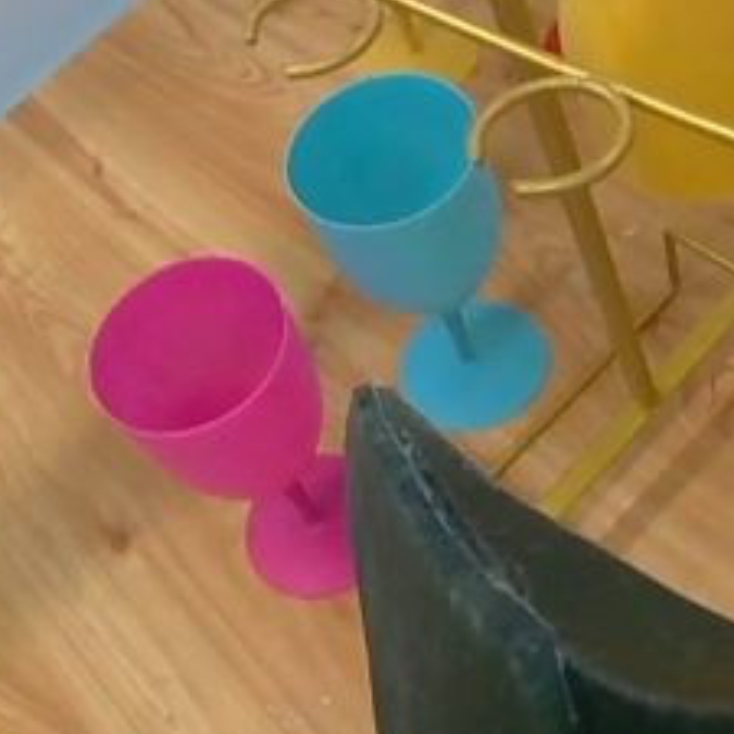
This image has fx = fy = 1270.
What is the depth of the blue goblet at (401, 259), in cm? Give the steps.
Real span ≈ 6.7 cm
Edges: (346, 276), (502, 229)
Span in pixels = √((502 − 346)² + (276 − 229)²) = 163 px
Depth = focal length × real span / span in pixels = 1270 × 6.7 / 163 = 52.2 cm
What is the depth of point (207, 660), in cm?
59.2
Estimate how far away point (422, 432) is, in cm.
12.6
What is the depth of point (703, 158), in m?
0.403
